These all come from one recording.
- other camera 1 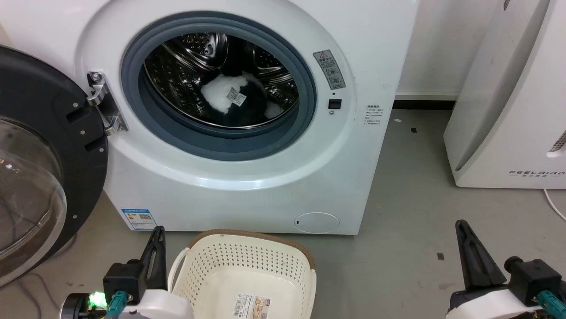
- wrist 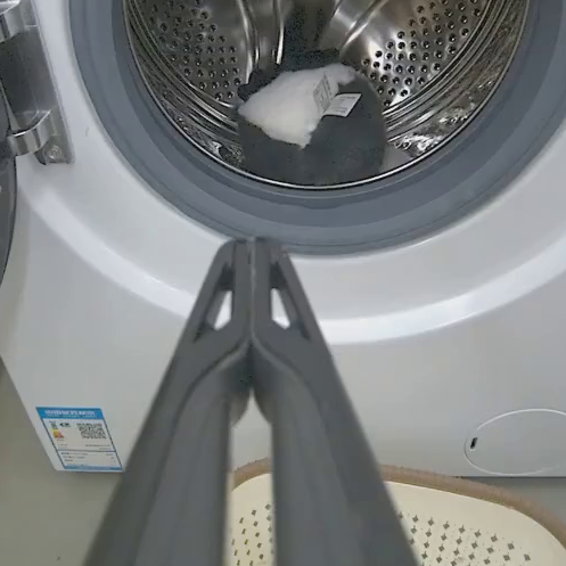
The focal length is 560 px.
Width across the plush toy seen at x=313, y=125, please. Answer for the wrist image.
The width of the plush toy seen at x=313, y=125 is 0.135 m.
